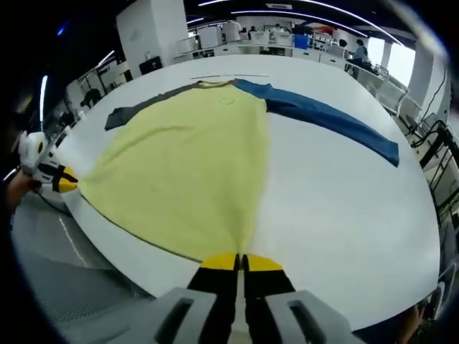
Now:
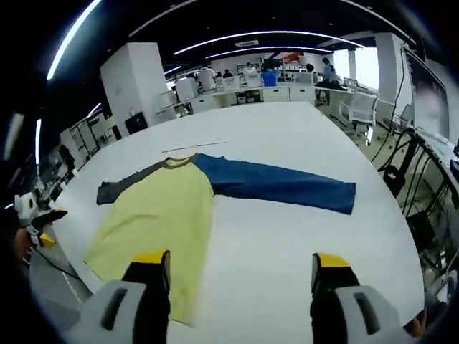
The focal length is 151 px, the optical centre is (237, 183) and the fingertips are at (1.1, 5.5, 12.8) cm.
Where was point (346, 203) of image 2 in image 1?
[392, 156]
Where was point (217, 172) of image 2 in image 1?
[266, 94]
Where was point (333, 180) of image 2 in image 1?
[379, 134]
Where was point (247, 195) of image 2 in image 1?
[303, 118]
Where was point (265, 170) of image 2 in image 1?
[318, 104]
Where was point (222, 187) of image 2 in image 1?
[276, 105]
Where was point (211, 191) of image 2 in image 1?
[264, 106]
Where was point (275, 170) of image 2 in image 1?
[327, 106]
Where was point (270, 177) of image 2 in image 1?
[325, 110]
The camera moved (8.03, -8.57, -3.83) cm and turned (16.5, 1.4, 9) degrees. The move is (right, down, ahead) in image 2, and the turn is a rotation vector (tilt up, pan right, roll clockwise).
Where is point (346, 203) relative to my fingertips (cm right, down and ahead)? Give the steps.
In image 1: (392, 156)
Lens distortion: too large to triangulate
Estimated depth ≈ 23.4 cm
Right of the camera ≈ 20.9 cm
Down from the camera ≈ 3.9 cm
Offset = (right, down, depth) - fingertips = (20.9, 3.9, 23.4) - (1.1, 5.5, 12.8) = (19.8, -1.6, 10.6) cm
Between the fingers? no
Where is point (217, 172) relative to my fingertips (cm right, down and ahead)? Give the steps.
In image 1: (266, 94)
Lens distortion: noticeable, but triangulation still works here
Corrected for the turn = (266, 94) rotated by (-16.5, -1.4, -9) degrees = (250, 143)
Disparity in x = 250 - 217 = 33 px
Pixels from centre = 250 - 237 = 13 px
Depth = (focal length × move right - pixels from centre × move ahead) / disparity = (151 × 8.03 - 13 × (-3.83)) / 33 = (1212.53 - (-49.79)) / 33 = 1262.32 / 33 = 38.3 cm
Right of the camera = (x - centre x) × depth / focal length = (217 - 237) × 38.3 / 151 = -5.1 cm
Down from the camera = (y - centre y) × depth / focal length = (172 - 183) × 38.3 / 151 = -2.8 cm
Offset = (right, down, depth) - fingertips = (-5.1, -2.8, 38.3) - (1.1, 5.5, 12.8) = (-6.2, -8.3, 25.5) cm
Between the fingers? no
